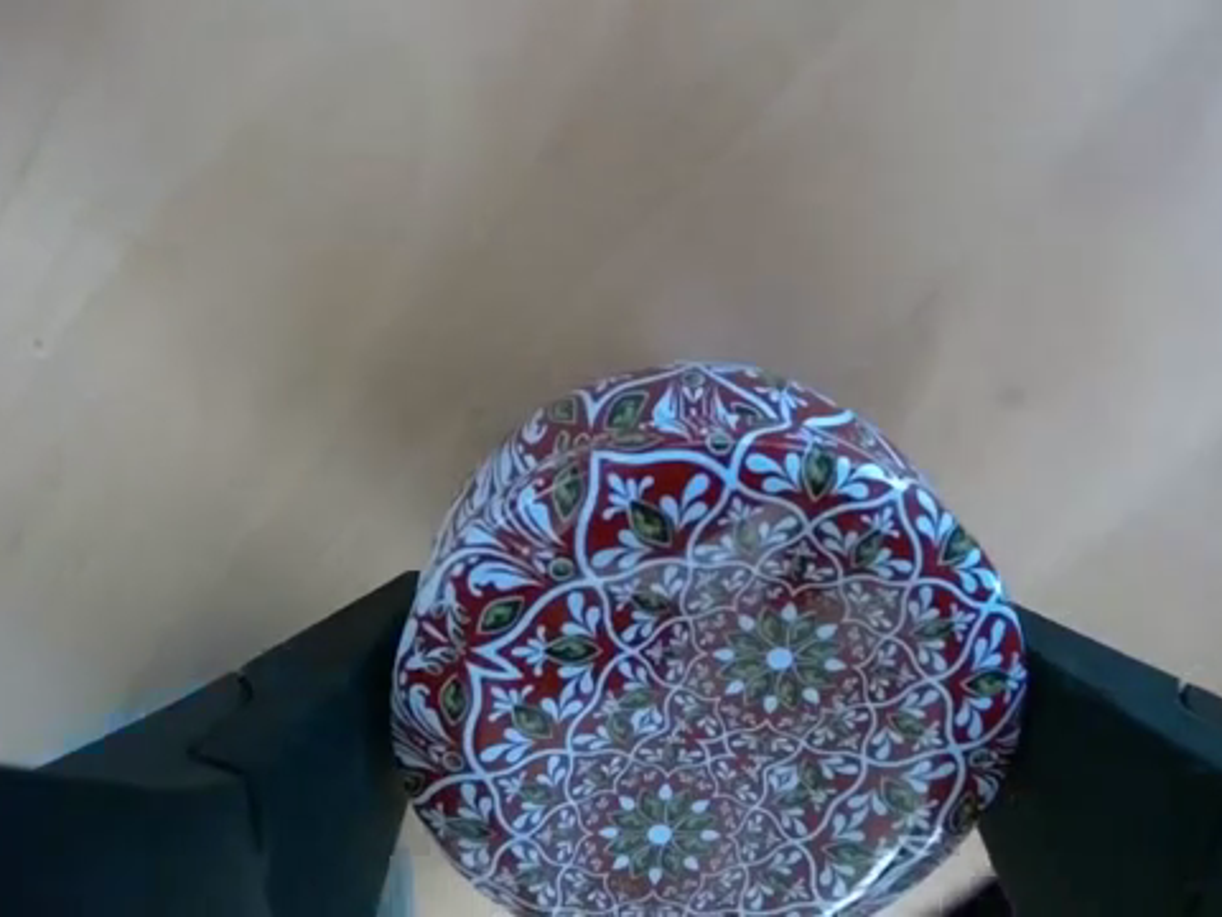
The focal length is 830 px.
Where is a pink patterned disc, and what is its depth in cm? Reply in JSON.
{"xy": [709, 663], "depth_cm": 7.7}
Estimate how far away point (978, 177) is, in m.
0.100
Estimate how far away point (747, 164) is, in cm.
9.9
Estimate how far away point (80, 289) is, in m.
0.102
